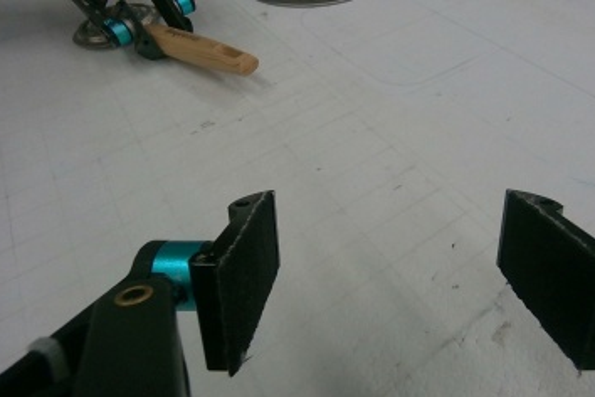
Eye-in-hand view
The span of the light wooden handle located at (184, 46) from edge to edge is 2 cm.
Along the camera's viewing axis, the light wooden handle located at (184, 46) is 25 cm out.
